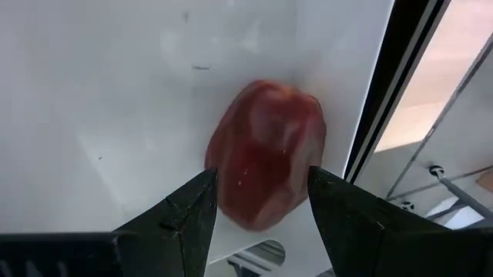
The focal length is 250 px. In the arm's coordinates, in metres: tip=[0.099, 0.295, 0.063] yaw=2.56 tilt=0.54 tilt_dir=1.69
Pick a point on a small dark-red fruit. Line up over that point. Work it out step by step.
Small dark-red fruit: pixel (268, 150)
Going straight down, the gripper lands at: (223, 100)
Gap right in the picture ≈ 0.008 m
Gap up in the picture ≈ -0.001 m
Picture right, in the arm's axes = (cos(yaw), sin(yaw)) = (cos(2.56), sin(2.56)) = (-0.836, 0.549)
Picture up, in the arm's axes = (-sin(yaw), cos(yaw)) = (-0.549, -0.836)
Move = gap right × picture right + gap up × picture up = 0.008 × (-0.836, 0.549) + (-0.001) × (-0.549, -0.836) = (-0.006, 0.005) m
New position = tip + move = (0.099, 0.295) + (-0.006, 0.005) = (0.093, 0.300) m
Length of the move = √((-0.006)² + 0.005²) = 0.008 m
Lined up before moving (within 0.02 m)? 0.008 < 0.02, so yes
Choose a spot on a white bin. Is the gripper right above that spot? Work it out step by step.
White bin: pixel (115, 100)
Going straight down, the gripper lands at: (223, 100)
Gap right in the picture ≈ -0.056 m
Gap up in the picture ≈ 0.013 m
Picture right, in the arm's axes = (cos(yaw), sin(yaw)) = (cos(2.56), sin(2.56)) = (-0.836, 0.549)
Picture up, in the arm's axes = (-sin(yaw), cos(yaw)) = (-0.549, -0.836)
Move = gap right × picture right + gap up × picture up = -0.056 × (-0.836, 0.549) + 0.013 × (-0.549, -0.836) = (0.040, -0.042) m
New position = tip + move = (0.099, 0.295) + (0.040, -0.042) = (0.139, 0.253) m
Length of the move = √(0.040² + (-0.042)²) = 0.058 m
Lined up (within 0.02 m)? 0.058 ≥ 0.02, so no
